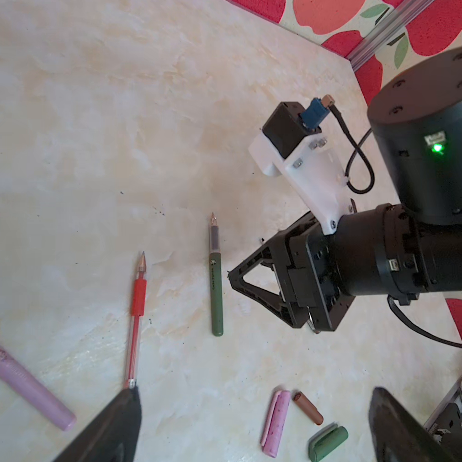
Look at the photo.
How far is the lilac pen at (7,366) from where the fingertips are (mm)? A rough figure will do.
Around 199 millimetres.
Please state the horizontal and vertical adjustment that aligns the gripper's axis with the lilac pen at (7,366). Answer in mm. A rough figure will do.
161 millimetres to the left and 81 millimetres down.
